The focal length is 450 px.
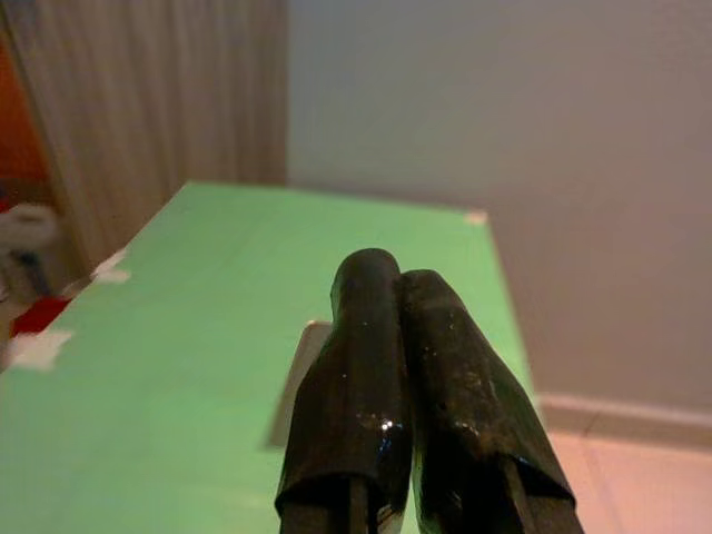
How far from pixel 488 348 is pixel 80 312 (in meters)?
0.446

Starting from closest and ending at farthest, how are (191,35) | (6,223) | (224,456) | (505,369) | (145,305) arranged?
(505,369), (224,456), (145,305), (191,35), (6,223)

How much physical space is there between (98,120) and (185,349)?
65.9cm

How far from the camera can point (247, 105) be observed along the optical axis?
803 millimetres

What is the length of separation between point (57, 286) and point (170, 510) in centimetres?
98.8

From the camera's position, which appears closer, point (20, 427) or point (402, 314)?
point (402, 314)

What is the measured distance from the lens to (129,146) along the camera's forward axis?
2.809 feet

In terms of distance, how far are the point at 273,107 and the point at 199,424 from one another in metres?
0.617

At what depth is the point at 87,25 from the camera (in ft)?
2.510

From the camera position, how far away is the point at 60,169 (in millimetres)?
895

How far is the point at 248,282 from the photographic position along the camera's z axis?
470 millimetres

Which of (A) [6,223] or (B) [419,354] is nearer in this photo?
(B) [419,354]

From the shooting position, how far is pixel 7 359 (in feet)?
1.190

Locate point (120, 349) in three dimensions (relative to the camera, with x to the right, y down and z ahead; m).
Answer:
(-0.200, 0.075, 0.380)

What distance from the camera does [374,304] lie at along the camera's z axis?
7.3cm

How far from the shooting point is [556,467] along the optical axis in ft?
0.191

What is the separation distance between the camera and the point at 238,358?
1.243 feet

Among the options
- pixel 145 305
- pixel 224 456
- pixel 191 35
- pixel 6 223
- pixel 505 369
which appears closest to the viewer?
pixel 505 369

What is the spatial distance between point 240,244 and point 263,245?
2.6 cm

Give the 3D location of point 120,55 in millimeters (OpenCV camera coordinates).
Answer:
(-410, -360, 780)

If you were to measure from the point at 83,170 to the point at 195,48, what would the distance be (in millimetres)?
348

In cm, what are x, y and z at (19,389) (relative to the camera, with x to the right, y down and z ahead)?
(-25.5, 9.7, 33.9)

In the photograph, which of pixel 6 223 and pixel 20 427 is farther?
pixel 6 223
